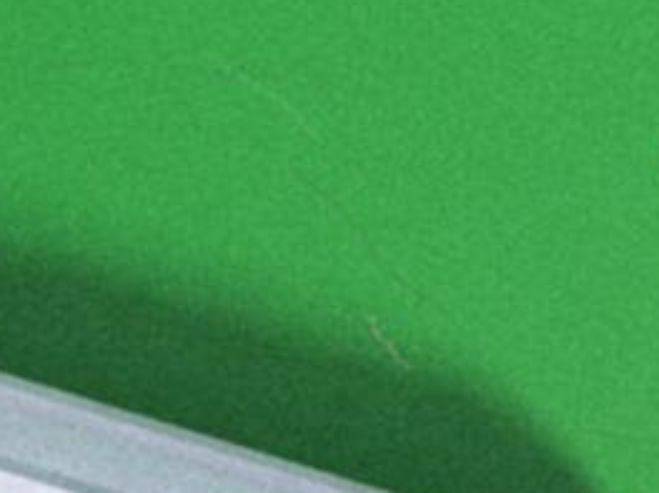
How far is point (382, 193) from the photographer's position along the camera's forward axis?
16.1cm

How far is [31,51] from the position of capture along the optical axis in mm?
156

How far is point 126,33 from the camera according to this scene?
0.515 feet

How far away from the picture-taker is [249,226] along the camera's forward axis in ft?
0.525

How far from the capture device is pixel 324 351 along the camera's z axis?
162mm
